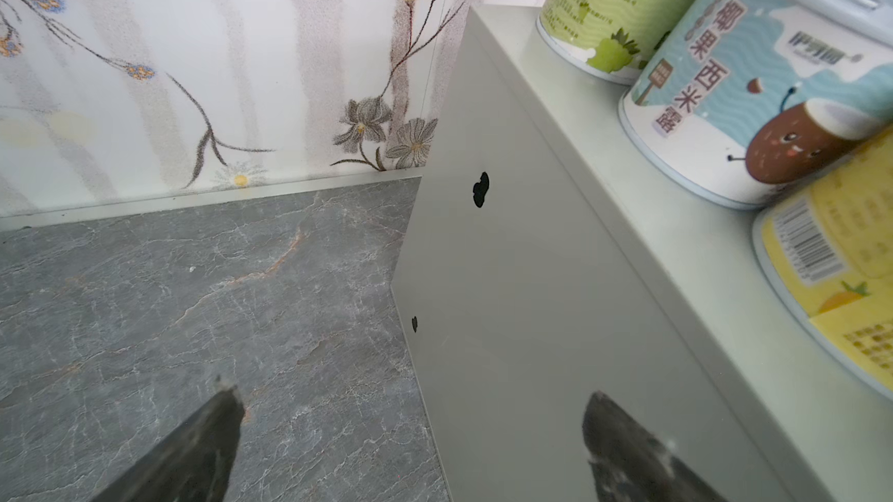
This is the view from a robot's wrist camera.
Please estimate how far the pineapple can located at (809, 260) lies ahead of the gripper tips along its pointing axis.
3 centimetres.
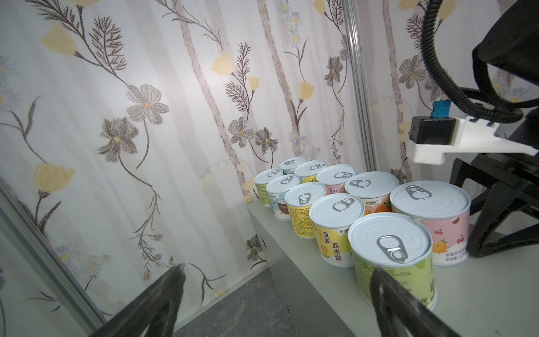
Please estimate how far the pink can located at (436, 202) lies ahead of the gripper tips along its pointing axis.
11 centimetres.
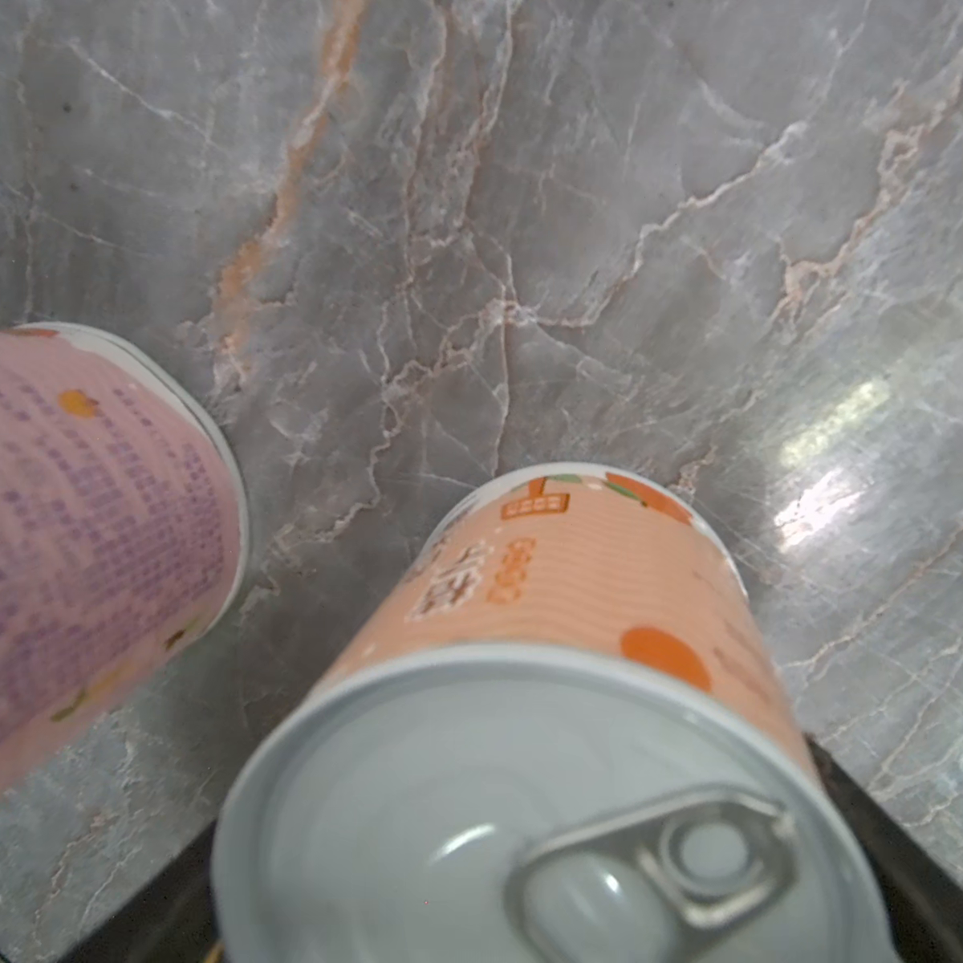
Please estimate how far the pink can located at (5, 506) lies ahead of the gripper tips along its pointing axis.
1 centimetre.
